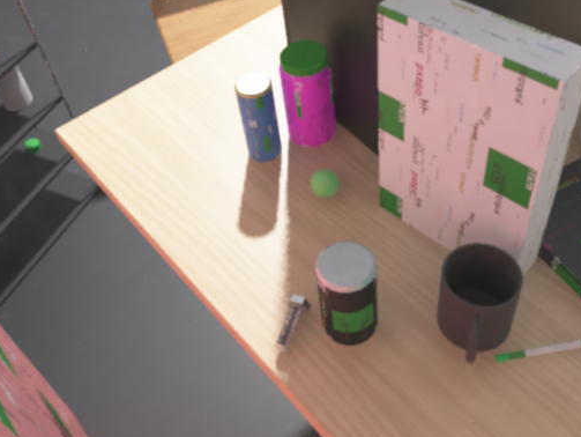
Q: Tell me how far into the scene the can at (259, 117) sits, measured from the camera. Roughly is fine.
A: 91cm
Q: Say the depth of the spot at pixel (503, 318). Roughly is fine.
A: 71cm
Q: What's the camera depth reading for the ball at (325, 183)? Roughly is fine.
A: 90cm
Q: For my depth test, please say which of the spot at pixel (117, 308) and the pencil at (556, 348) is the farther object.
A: The spot at pixel (117, 308)
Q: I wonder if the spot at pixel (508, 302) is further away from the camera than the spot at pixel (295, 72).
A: No
